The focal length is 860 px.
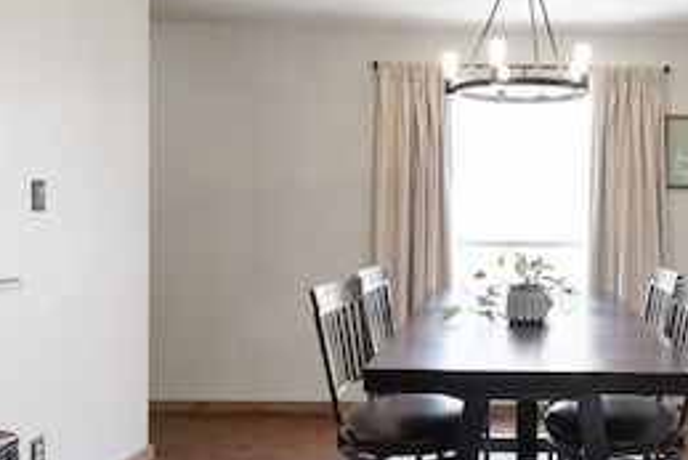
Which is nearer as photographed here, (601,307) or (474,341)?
(474,341)

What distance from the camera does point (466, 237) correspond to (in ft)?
17.6

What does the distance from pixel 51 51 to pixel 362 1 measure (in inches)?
63.8

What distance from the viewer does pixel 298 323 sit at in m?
5.47

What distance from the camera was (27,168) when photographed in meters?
3.64

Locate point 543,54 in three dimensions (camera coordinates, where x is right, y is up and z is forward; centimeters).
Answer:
(126, 111, 532)

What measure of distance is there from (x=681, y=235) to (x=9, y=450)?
3.87 metres

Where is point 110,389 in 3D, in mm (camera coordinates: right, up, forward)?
(-1035, -741, 4306)

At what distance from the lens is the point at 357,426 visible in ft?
9.00

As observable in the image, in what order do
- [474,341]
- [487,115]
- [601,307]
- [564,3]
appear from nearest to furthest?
[474,341] < [601,307] < [564,3] < [487,115]

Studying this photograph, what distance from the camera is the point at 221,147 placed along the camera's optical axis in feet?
18.3

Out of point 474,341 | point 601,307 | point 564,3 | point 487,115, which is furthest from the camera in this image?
point 487,115

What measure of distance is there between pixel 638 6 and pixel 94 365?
3.23m

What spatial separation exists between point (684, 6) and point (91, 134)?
2997mm

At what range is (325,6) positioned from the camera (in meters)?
4.89

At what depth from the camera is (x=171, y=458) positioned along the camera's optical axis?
471 centimetres

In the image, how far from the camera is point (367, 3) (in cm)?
475

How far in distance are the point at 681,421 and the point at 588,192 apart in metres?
2.71

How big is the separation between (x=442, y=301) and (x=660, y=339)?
4.56 feet

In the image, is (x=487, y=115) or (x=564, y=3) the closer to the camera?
(x=564, y=3)

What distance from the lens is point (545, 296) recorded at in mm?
3143

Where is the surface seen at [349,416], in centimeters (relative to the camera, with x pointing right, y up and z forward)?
(3, -60, 285)
